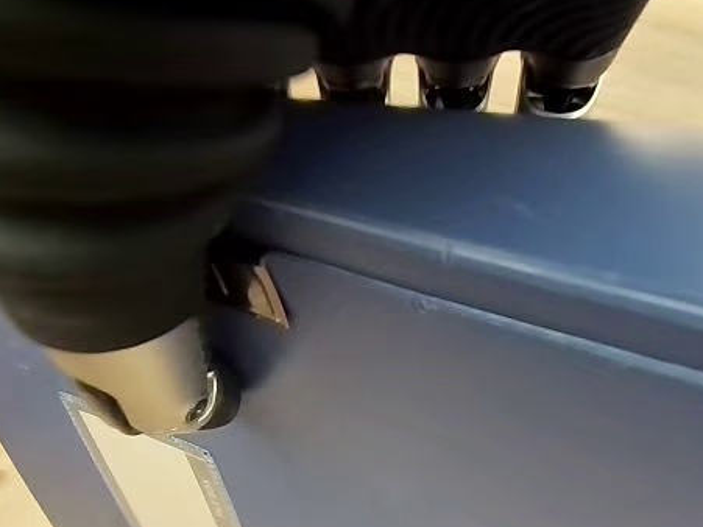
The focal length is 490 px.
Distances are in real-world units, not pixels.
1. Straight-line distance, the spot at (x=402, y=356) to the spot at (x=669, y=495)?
about 4.6 cm
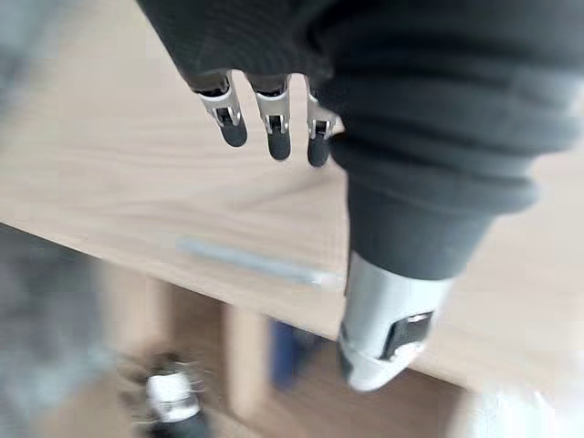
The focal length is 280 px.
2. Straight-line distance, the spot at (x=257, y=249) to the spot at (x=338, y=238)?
about 11.8 cm
